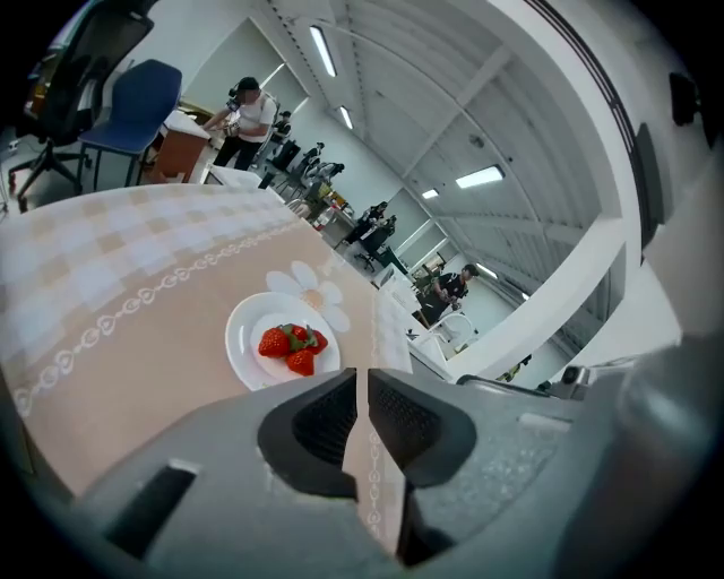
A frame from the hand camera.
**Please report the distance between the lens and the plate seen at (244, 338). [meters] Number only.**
0.17

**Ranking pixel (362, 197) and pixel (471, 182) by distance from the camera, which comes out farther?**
pixel (362, 197)

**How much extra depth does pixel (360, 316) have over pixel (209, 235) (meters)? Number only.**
0.18

